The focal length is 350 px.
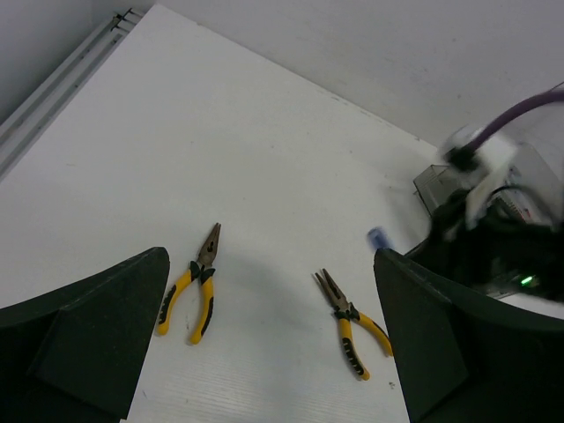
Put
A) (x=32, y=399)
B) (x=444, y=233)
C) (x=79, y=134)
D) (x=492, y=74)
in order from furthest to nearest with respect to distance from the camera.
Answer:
(x=492, y=74) → (x=79, y=134) → (x=444, y=233) → (x=32, y=399)

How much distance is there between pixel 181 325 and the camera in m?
0.404

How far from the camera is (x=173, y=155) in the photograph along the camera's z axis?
515 millimetres

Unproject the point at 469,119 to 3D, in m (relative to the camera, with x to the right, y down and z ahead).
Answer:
(0.422, -0.221, 0.779)

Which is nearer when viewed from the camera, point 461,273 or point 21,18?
point 461,273

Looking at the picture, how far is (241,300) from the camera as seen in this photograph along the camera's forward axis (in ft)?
1.476

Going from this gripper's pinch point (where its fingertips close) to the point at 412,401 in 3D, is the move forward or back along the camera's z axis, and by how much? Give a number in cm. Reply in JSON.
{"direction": "back", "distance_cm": 4.1}

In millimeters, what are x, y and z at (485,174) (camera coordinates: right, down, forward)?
(150, -31, 255)

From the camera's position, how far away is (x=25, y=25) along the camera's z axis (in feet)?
1.671

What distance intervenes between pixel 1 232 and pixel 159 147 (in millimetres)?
222

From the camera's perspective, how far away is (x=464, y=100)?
0.747 meters

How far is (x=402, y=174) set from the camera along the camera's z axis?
733 millimetres

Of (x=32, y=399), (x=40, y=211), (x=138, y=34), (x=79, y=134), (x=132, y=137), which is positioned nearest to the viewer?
(x=32, y=399)

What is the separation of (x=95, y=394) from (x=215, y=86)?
1.995ft

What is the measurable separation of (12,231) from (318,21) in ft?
1.975

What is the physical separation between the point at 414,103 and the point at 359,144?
0.176 metres

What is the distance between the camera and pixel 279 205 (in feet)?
1.814

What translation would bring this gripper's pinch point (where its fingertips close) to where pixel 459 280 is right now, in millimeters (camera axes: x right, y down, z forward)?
(145, 35, 122)

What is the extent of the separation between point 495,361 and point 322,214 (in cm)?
51.7

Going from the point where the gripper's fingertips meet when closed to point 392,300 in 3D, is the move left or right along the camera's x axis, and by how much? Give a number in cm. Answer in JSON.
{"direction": "right", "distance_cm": 4.6}

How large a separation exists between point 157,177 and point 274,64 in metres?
0.398

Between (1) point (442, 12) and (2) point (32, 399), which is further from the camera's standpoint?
(1) point (442, 12)

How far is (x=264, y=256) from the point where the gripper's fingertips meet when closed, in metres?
0.350

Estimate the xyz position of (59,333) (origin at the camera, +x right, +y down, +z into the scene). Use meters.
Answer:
(-0.051, 0.027, 0.078)

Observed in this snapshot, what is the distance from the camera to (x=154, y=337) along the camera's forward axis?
15.17 inches

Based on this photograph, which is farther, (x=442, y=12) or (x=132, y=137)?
(x=442, y=12)

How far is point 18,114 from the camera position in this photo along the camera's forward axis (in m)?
0.484
